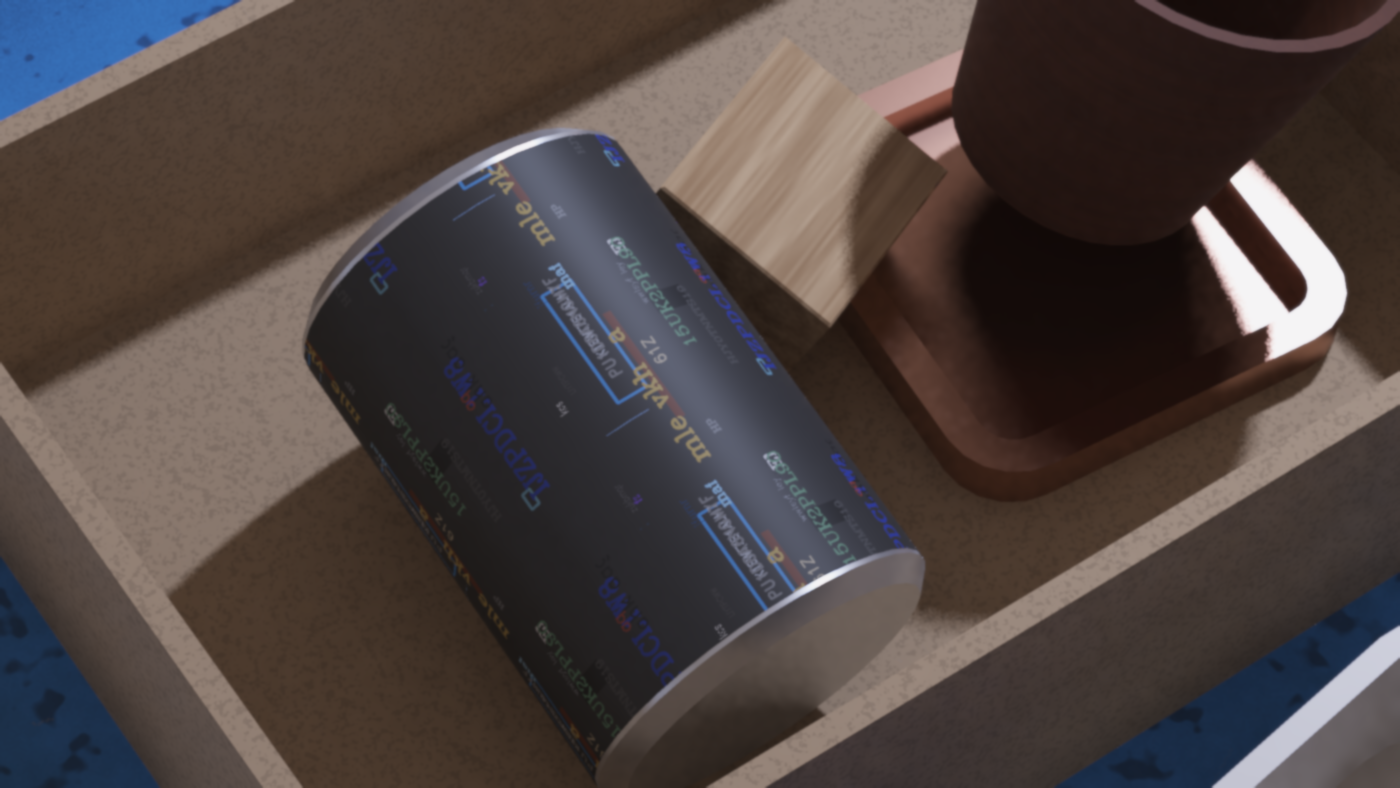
the depth at the spot at [128, 569]? Give it in cm. -> 71.4
Find the depth of the can at pixel [609, 459]. Give it in cm. -> 72.2
Is the block at pixel [797, 197] more distant from the camera than 130 cm? Reply YES or NO. -> NO.
Work out how far the can at pixel [609, 459] is from the block at pixel [797, 197]. Give it in cm. -> 9.9
How much farther away does the spot at [522, 111] sit than the spot at [192, 757]? Give it in cm. -> 13.2
Is the spot at [802, 67] less than 170 cm away from where the picture was taken? Reply YES or NO. -> YES.
Where along the depth axis is the spot at [1253, 719], counting from the camera? Give it in cm. -> 78.8
how far away is the spot at [522, 111] from the spot at [466, 91]
Give it in cm. -> 2.1
